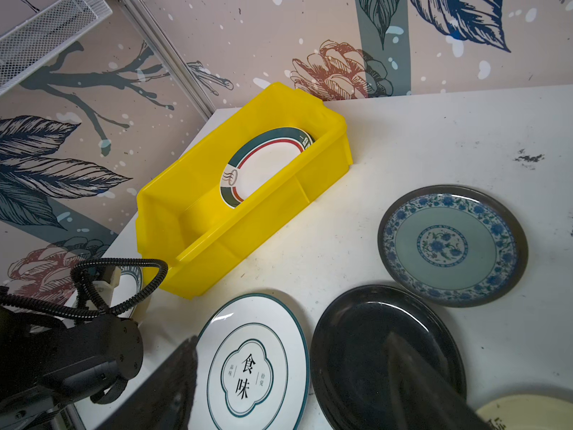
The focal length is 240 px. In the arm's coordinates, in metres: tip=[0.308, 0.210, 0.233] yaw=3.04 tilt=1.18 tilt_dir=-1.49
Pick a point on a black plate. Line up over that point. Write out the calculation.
Black plate: at (374, 309)
Going straight down, the gripper lands at: (375, 395)
Gap right in the picture ≈ 0.015 m
Gap up in the picture ≈ 0.077 m
Picture right, in the arm's axes = (cos(yaw), sin(yaw)) = (cos(3.04), sin(3.04)) = (-0.995, 0.101)
Picture up, in the arm's axes = (-sin(yaw), cos(yaw)) = (-0.101, -0.995)
Move = gap right × picture right + gap up × picture up = 0.015 × (-0.995, 0.101) + 0.077 × (-0.101, -0.995) = (-0.023, -0.075) m
Goal = tip + move = (0.308, 0.210) + (-0.023, -0.075) = (0.285, 0.135) m
Length of the move = √((-0.023)² + (-0.075)²) = 0.078 m
Lined up already (within 0.02 m)? 0.078 ≥ 0.02, so no
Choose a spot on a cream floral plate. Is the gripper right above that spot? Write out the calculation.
Cream floral plate: at (525, 411)
Going straight down, the gripper lands at: (375, 395)
Gap right in the picture ≈ 0.121 m
Gap up in the picture ≈ -0.012 m
Picture right, in the arm's axes = (cos(yaw), sin(yaw)) = (cos(3.04), sin(3.04)) = (-0.995, 0.101)
Picture up, in the arm's axes = (-sin(yaw), cos(yaw)) = (-0.101, -0.995)
Move = gap right × picture right + gap up × picture up = 0.121 × (-0.995, 0.101) + (-0.012) × (-0.101, -0.995) = (-0.119, 0.024) m
Goal = tip + move = (0.308, 0.210) + (-0.119, 0.024) = (0.189, 0.234) m
Length of the move = √((-0.119)² + 0.024²) = 0.121 m
Lined up (within 0.02 m)? 0.121 ≥ 0.02, so no
